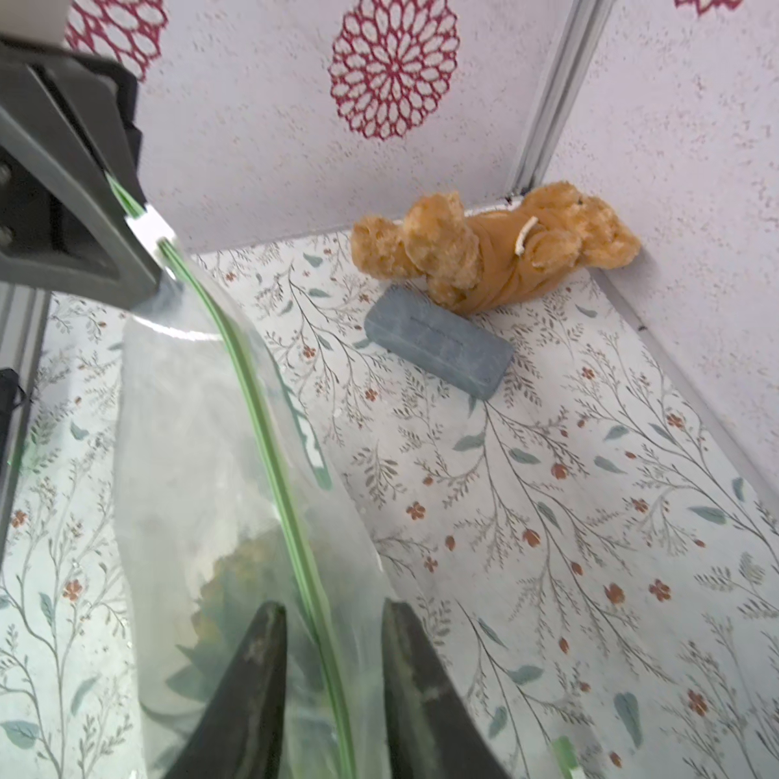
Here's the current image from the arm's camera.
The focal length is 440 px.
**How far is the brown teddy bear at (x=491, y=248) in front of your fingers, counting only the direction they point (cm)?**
About 41.1 centimeters.

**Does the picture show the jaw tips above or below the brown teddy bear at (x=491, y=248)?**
Below.

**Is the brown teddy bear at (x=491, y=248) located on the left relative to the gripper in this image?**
no

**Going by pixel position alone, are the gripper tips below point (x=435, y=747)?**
No.

